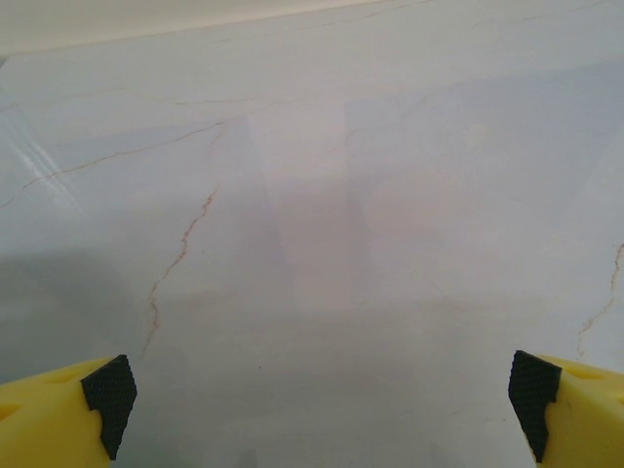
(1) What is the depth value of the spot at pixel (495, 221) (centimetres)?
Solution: The spot at pixel (495, 221) sits about 19.1cm away.
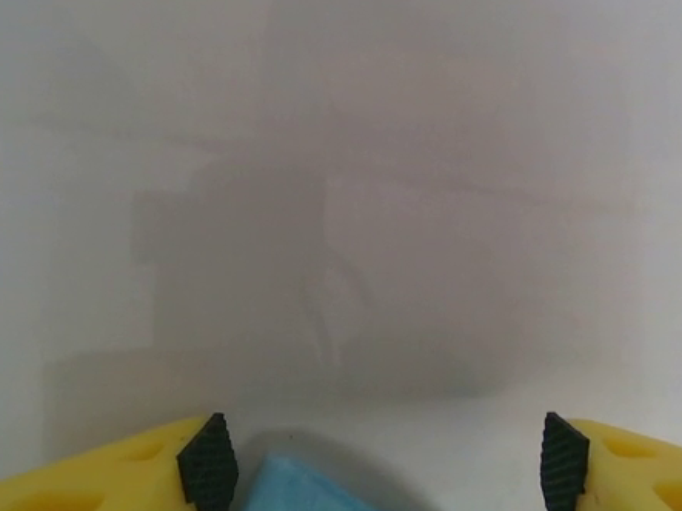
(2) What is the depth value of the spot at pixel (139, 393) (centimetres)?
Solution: The spot at pixel (139, 393) sits about 9.6cm away.
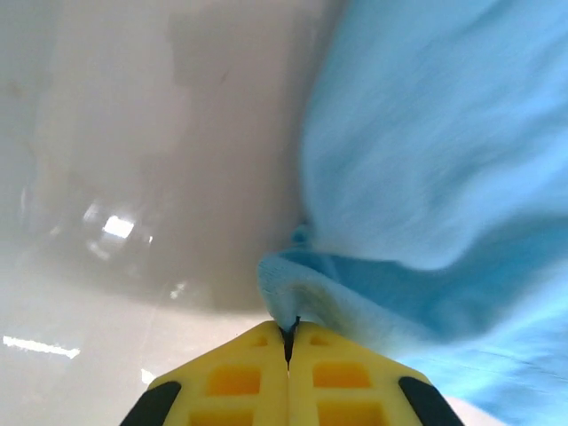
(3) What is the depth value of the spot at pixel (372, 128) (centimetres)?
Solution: The spot at pixel (372, 128) sits about 8.2cm away.
